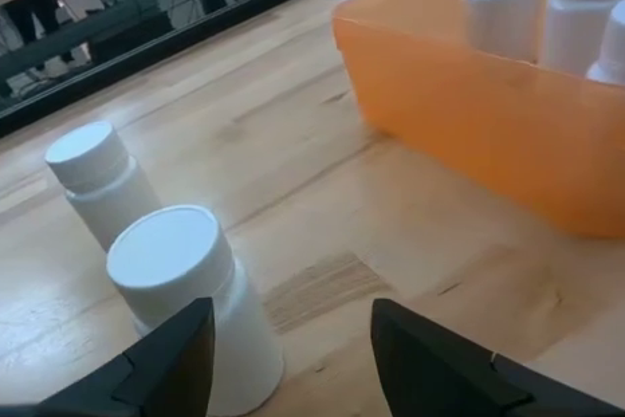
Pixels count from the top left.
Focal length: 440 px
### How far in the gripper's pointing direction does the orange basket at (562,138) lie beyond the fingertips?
0.059 metres

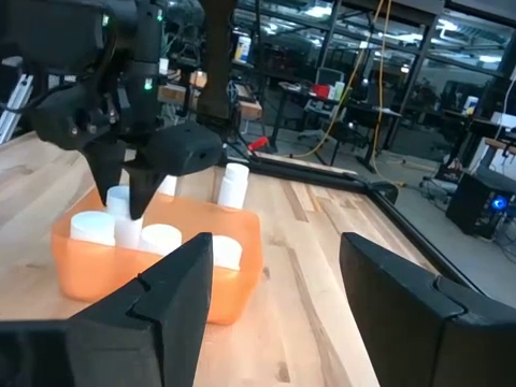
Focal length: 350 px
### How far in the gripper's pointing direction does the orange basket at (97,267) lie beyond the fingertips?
0.158 metres

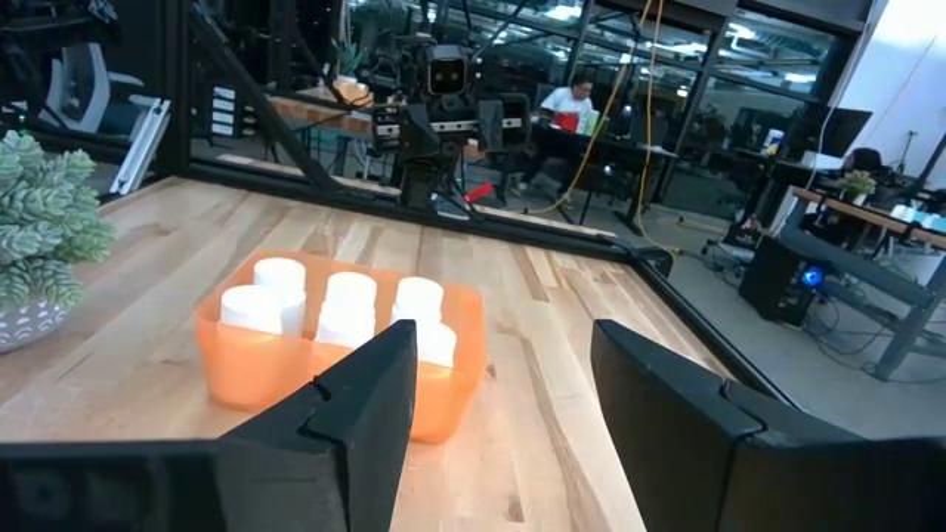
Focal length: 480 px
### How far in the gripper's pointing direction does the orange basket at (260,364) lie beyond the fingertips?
0.158 metres

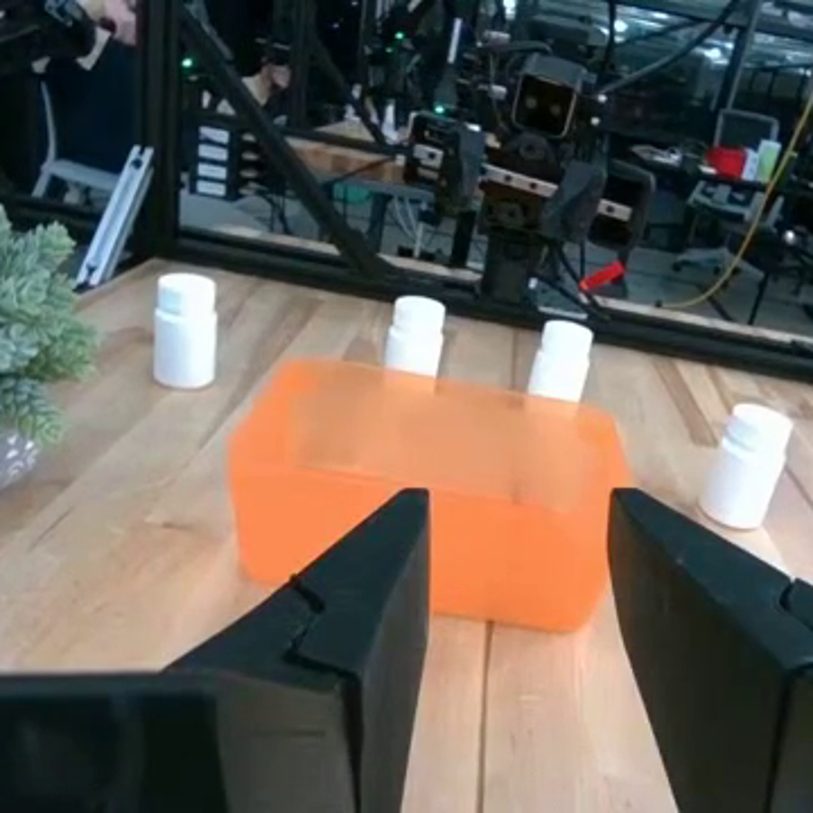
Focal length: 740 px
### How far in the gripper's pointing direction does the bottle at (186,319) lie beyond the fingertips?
0.379 metres

